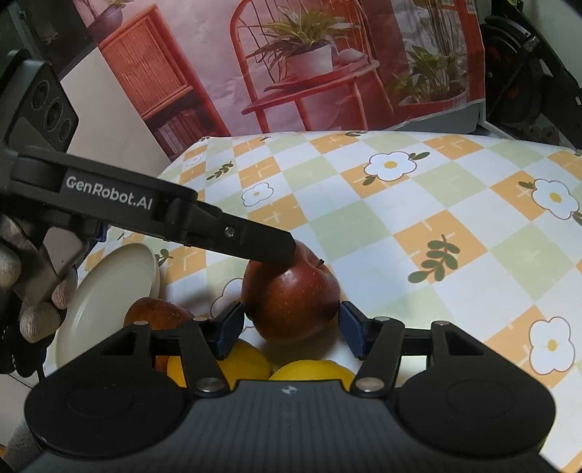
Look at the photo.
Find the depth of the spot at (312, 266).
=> 132 mm
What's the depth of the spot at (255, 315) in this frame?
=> 131 mm
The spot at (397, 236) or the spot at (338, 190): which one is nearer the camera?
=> The spot at (397, 236)
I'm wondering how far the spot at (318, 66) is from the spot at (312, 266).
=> 760 mm
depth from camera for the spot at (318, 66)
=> 679 mm
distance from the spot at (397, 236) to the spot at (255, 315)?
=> 130 mm
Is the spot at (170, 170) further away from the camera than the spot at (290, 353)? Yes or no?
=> Yes
